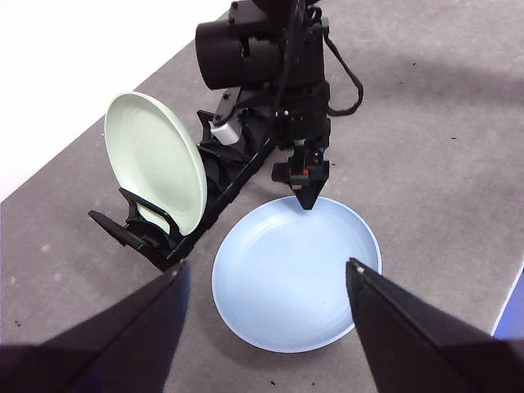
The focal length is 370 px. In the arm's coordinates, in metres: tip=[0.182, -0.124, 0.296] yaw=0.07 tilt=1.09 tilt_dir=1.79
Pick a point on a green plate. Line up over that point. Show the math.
Green plate: at (155, 159)
Going straight down, the gripper lands: below the image
Error right in the image: about -0.208 m
Error up in the image: about 0.303 m
Image right, in the arm's axes = (cos(yaw), sin(yaw)) = (cos(0.07), sin(0.07)) = (0.998, 0.070)
Image up, in the arm's axes = (-sin(yaw), cos(yaw)) = (-0.070, 0.998)
Move = error right * image right + error up * image up = -0.208 * (0.998, 0.070) + 0.303 * (-0.070, 0.998) = (-0.229, 0.288) m
New position = tip + move = (0.182, -0.124) + (-0.229, 0.288) = (-0.047, 0.164) m
Distance to move = sqrt((-0.229)^2 + 0.288^2) = 0.368 m
Lined up already (within 0.02 m)? 0.368 >= 0.02, so no
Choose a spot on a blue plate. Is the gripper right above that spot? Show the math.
Blue plate: at (295, 283)
Going straight down, the gripper lands: below the image
Error right in the image: about -0.048 m
Error up in the image: about 0.145 m
Image right, in the arm's axes = (cos(yaw), sin(yaw)) = (cos(0.07), sin(0.07)) = (0.998, 0.070)
Image up, in the arm's axes = (-sin(yaw), cos(yaw)) = (-0.070, 0.998)
Move = error right * image right + error up * image up = -0.048 * (0.998, 0.070) + 0.145 * (-0.070, 0.998) = (-0.058, 0.141) m
New position = tip + move = (0.182, -0.124) + (-0.058, 0.141) = (0.124, 0.017) m
Distance to move = sqrt((-0.058)^2 + 0.141^2) = 0.152 m
Lined up (within 0.02 m)? 0.152 >= 0.02, so no
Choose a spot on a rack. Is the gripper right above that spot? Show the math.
Rack: at (214, 190)
Going straight down, the gripper lands: below the image
Error right in the image: about -0.154 m
Error up in the image: about 0.299 m
Image right, in the arm's axes = (cos(yaw), sin(yaw)) = (cos(0.07), sin(0.07)) = (0.998, 0.070)
Image up, in the arm's axes = (-sin(yaw), cos(yaw)) = (-0.070, 0.998)
Move = error right * image right + error up * image up = -0.154 * (0.998, 0.070) + 0.299 * (-0.070, 0.998) = (-0.175, 0.288) m
New position = tip + move = (0.182, -0.124) + (-0.175, 0.288) = (0.007, 0.164) m
Distance to move = sqrt((-0.175)^2 + 0.288^2) = 0.337 m
Lined up (within 0.02 m)? 0.337 >= 0.02, so no
